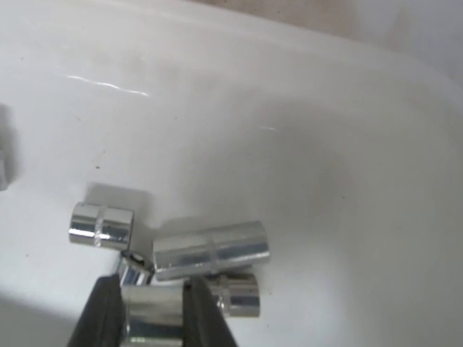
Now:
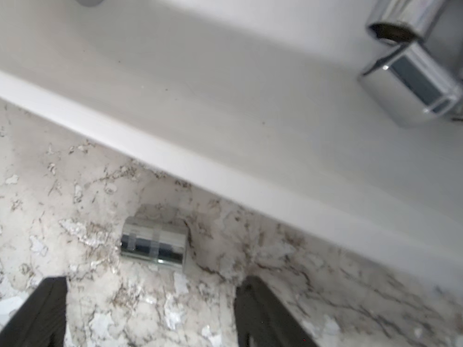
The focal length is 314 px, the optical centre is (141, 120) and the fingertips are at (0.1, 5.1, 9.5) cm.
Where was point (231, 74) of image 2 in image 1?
[9, 340]
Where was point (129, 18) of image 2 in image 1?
out of view
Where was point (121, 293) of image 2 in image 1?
out of view
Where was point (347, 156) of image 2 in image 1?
out of view
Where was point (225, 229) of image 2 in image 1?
out of view
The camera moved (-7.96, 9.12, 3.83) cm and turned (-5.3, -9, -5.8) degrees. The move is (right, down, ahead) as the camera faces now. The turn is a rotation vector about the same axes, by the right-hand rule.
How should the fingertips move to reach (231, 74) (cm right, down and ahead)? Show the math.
Match in image 1: (9, 340)
Lens distortion: small, but non-square pixels can throw off triangulation
Depth by eye ≈ 12.2 cm
Right of the camera = (x - centre x) × depth / focal length = (231 - 141) × 12.2 / 314 = 3.5 cm
Down from the camera = (y - centre y) × depth / focal length = (74 - 120) × 12.2 / 314 = -1.8 cm
From the fingertips = (right, down, depth) - fingertips = (3.5, -1.8, 12.2) - (0.1, 5.1, 9.5) = (3.4, -6.9, 2.7) cm
Between the fingers? no
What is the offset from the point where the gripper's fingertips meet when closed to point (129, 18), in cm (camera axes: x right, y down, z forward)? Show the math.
Match in image 1: out of view, so can't triangulate
Depth by eye ≈ 13.0 cm
Right of the camera ≈ -0.5 cm
Down from the camera ≈ -3.9 cm
From the fingertips = (right, down, depth) - fingertips = (-0.5, -3.9, 13.0) - (0.1, 5.1, 9.5) = (-0.6, -9.0, 3.5) cm
Between the fingers? no
